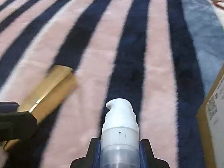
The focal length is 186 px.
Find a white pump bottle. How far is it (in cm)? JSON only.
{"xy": [119, 133], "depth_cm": 11.1}
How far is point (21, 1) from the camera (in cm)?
29.6
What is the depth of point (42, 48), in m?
0.20
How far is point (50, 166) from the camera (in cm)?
11.7
